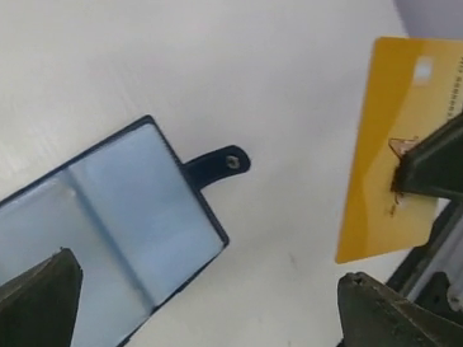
Input: Does the tan-gold credit card lie on the left-hand or right-hand side of the gripper?
Output: Right.
Input: How far should I advance the hand so its fingertips are level with the tan-gold credit card?
Output: 7.1 cm.
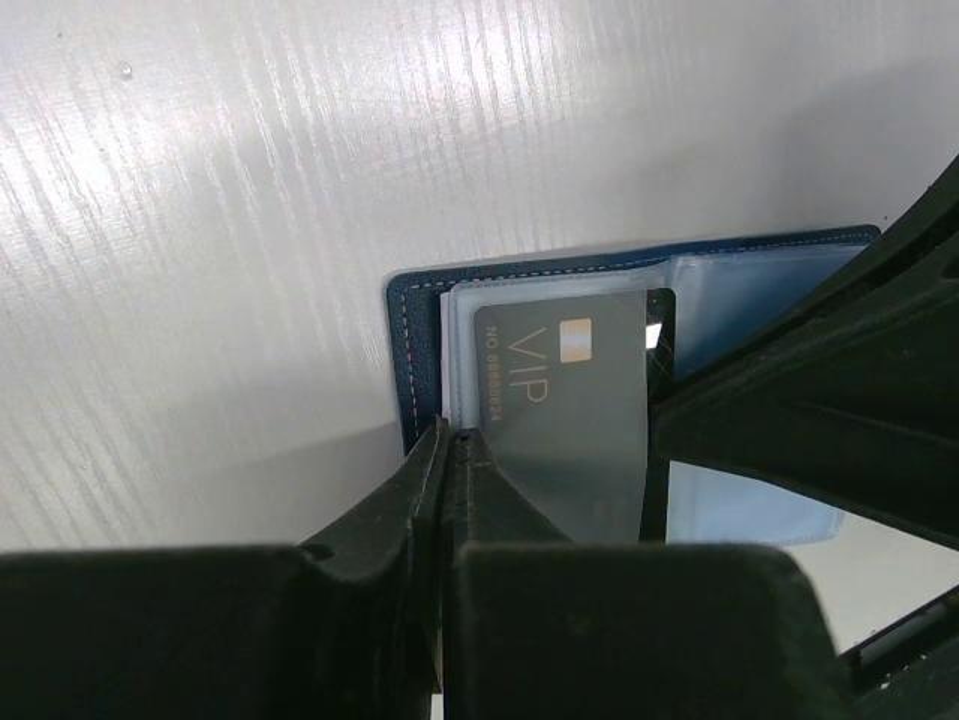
Input: Does the black credit card at <567, 366> lie on the left-hand or right-hand side of the gripper?
Output: Right.
Input: How far should I advance the hand so its fingertips are level with the black credit card at <567, 366>?
Output: 1.5 cm.
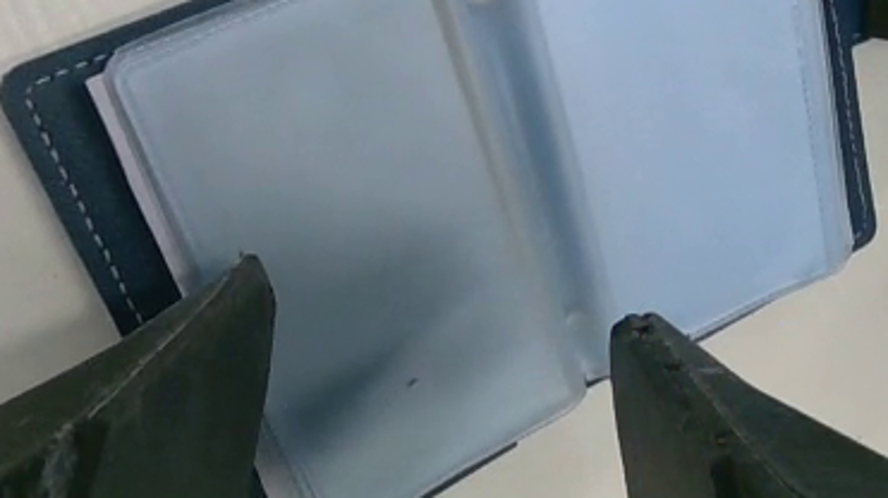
Input: How far should I advance the hand so its fingertips are level with the card holder at <441, 120>?
Output: 3.7 cm.
